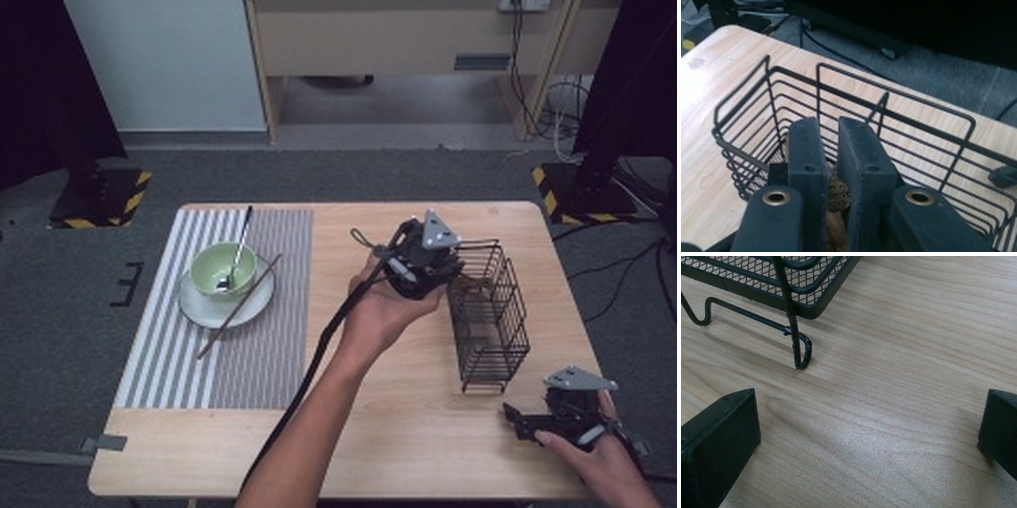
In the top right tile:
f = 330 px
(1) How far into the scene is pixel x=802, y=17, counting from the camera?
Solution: 142.8 cm
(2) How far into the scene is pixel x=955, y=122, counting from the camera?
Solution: 40.9 cm
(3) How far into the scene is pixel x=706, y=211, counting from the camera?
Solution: 31.4 cm
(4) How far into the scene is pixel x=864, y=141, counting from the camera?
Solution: 9.4 cm
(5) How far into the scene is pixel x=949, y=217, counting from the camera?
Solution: 6.9 cm
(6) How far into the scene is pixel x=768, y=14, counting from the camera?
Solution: 153.3 cm
